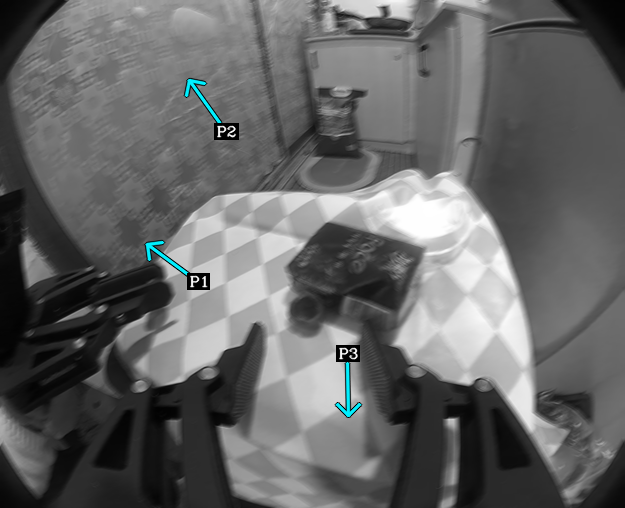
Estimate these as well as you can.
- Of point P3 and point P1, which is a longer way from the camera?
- point P1
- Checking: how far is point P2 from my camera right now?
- 42.5 cm
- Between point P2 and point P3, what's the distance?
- 72.1 cm
